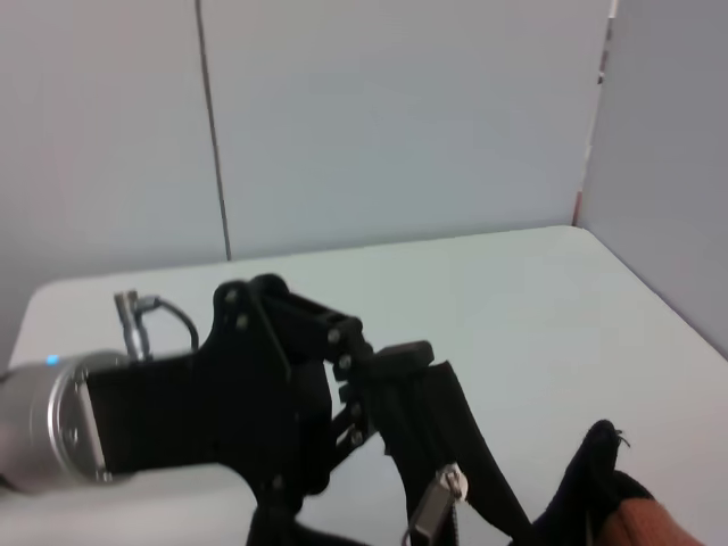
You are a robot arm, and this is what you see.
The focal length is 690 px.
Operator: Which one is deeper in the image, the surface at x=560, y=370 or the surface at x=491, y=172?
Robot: the surface at x=491, y=172
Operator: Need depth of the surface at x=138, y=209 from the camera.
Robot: 676mm
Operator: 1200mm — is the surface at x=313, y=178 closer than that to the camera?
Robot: yes
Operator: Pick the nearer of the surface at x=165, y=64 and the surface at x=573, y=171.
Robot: the surface at x=165, y=64
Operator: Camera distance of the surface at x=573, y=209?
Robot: 788mm
